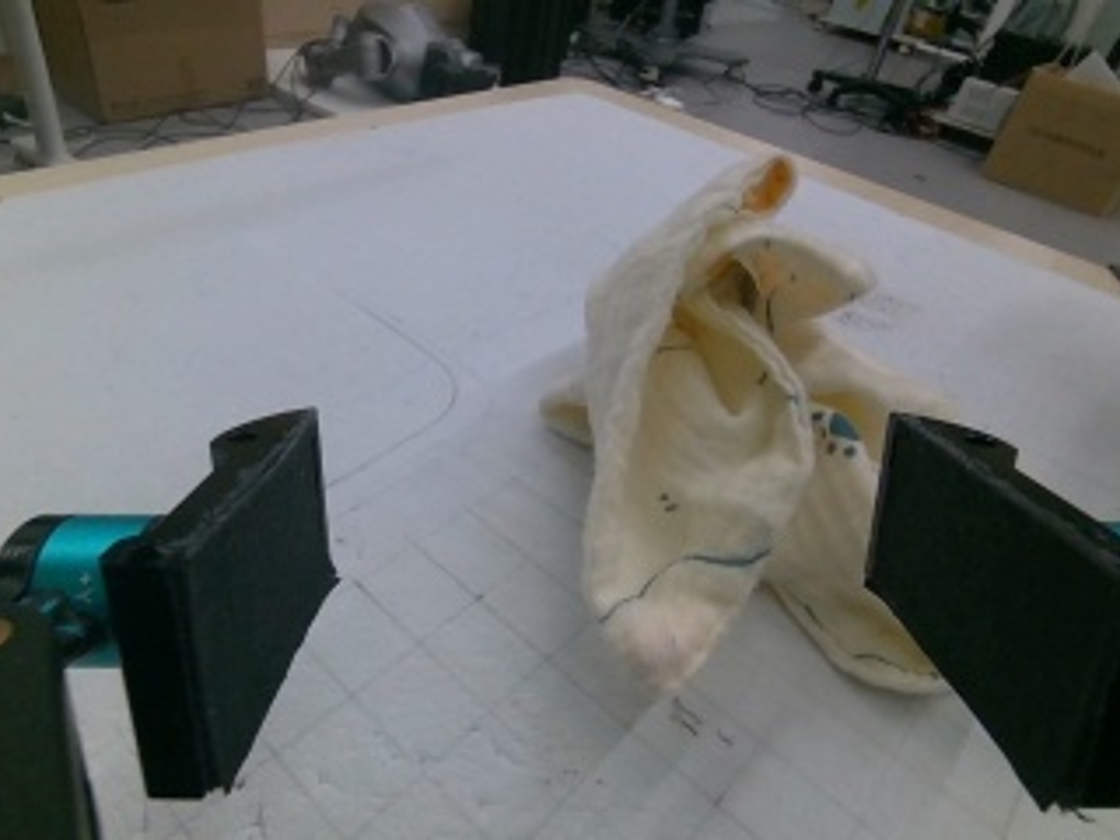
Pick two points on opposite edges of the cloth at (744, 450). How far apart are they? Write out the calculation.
Real size ≈ 11.0 cm
Edge pixels: (743, 605), (748, 164)
Size in pixels = √((748 - 743)² + (605 - 164)²) = 441 px
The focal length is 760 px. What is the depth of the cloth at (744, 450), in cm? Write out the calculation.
Depth = focal length × real size / size in pixels = 760 × 11.0 / 441 = 19.0 cm
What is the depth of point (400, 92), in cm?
238.1
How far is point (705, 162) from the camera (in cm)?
48.1
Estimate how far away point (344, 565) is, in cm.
19.6
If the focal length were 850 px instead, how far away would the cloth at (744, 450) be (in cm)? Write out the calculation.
Depth = focal length × real size / size in pixels = 850 × 11.0 / 441 = 21.2 cm
